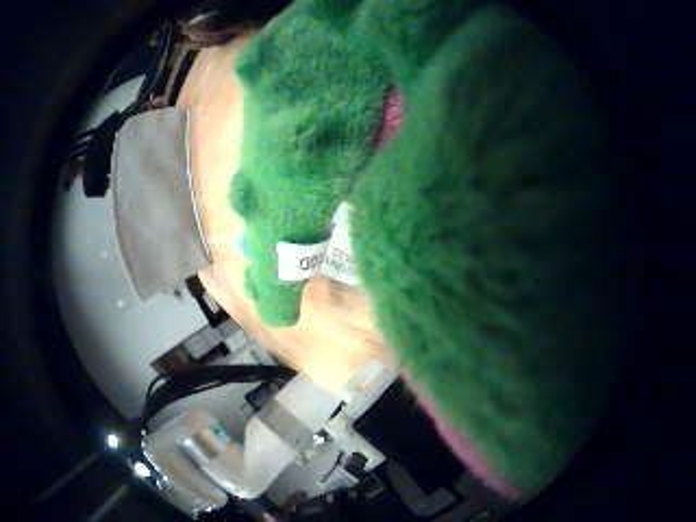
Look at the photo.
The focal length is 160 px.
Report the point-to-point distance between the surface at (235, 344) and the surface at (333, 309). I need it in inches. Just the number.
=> 148.1
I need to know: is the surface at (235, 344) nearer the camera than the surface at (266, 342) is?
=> Nope
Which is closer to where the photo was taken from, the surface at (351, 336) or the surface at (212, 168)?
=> surface at (351, 336)
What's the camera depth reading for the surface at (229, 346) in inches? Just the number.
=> 98.6
